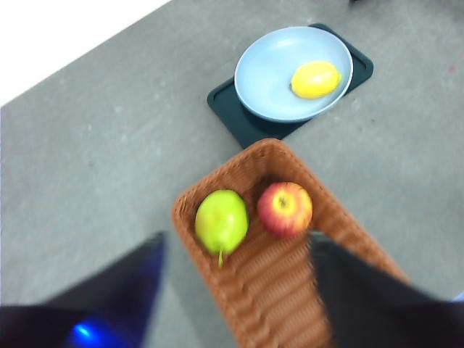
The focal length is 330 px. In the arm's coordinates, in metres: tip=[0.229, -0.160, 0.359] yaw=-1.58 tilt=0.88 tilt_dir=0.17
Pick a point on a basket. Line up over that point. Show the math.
Basket: pixel (289, 291)
Going straight down, the gripper lands at: (294, 322)
Offset right in the picture ≈ -0.002 m
Offset up in the picture ≈ 0.038 m
Picture right, in the arm's axes = (cos(yaw), sin(yaw)) = (cos(-1.58), sin(-1.58)) = (-0.009, -1.000)
Picture up, in the arm's axes = (-sin(yaw), cos(yaw)) = (1.000, -0.009)
Move = offset right * picture right + offset up * picture up = -0.002 * (-0.009, -1.000) + 0.038 * (1.000, -0.009) = (0.038, 0.002) m
Target = tip + move = (0.229, -0.160) + (0.038, 0.002) = (0.267, -0.158) m
Distance to move = sqrt(0.038^2 + 0.002^2) = 0.038 m
Already lined up (within 0.02 m)? 0.038 >= 0.02, so no
